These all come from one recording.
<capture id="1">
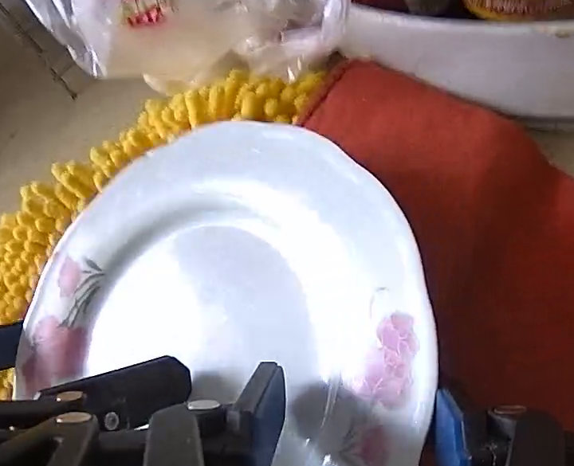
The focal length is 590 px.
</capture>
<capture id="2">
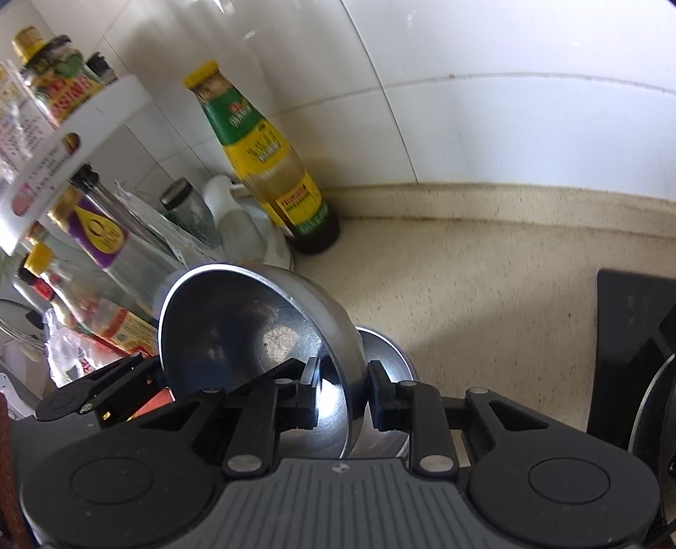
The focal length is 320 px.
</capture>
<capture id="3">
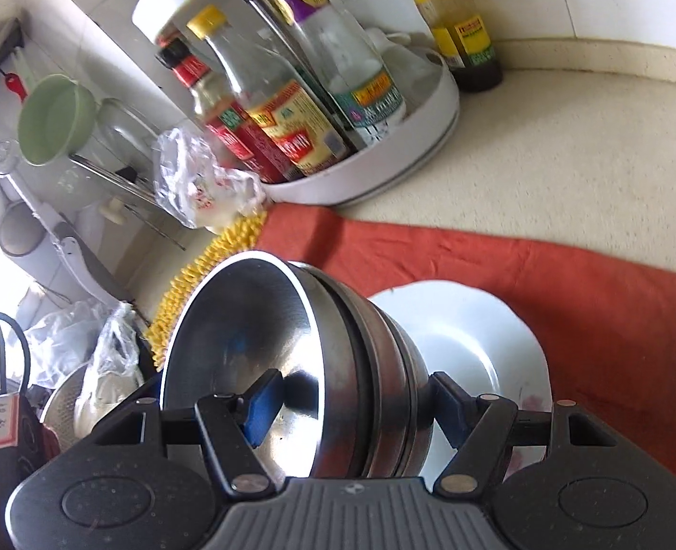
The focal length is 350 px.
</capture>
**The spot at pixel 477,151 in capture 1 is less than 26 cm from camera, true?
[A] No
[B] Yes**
[B] Yes

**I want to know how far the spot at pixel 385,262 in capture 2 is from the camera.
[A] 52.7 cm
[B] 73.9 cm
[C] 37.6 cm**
[C] 37.6 cm

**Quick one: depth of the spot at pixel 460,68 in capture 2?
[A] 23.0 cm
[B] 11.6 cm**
[A] 23.0 cm

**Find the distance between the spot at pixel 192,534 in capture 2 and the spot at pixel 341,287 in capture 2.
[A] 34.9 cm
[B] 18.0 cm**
[A] 34.9 cm

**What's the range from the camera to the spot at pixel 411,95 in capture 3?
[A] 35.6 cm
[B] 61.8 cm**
[A] 35.6 cm

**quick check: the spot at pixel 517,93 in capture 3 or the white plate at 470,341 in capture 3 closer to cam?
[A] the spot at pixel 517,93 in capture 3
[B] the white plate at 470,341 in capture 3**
[B] the white plate at 470,341 in capture 3

